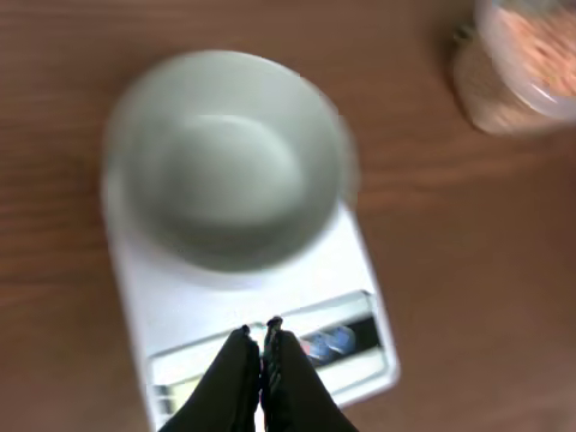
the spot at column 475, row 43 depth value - 324 mm
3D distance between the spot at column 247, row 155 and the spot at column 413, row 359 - 183 mm
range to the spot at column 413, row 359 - 279 mm
